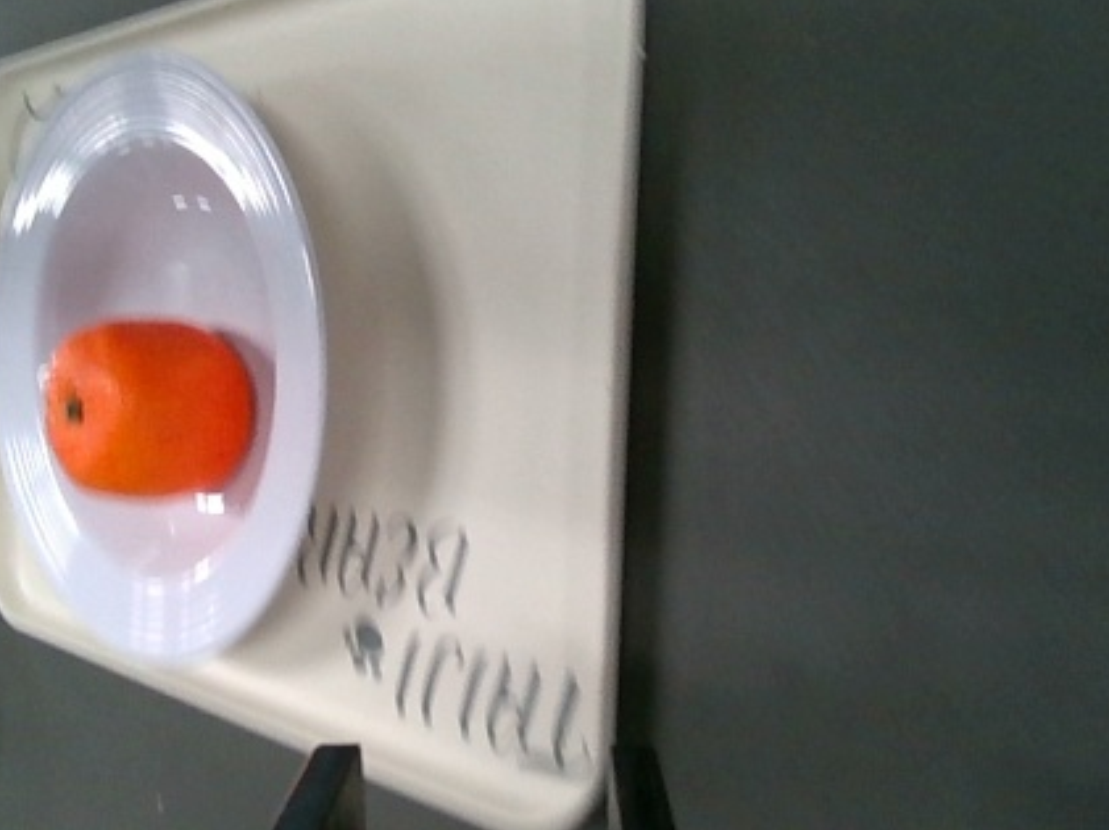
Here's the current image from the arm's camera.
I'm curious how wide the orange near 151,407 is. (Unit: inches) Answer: 2.8in or so.
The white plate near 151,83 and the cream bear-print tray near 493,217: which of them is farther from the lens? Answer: The white plate sits farther back.
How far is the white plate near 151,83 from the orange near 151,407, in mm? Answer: The distance is about 123mm.
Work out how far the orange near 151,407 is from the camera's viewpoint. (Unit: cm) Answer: Around 34.4cm.
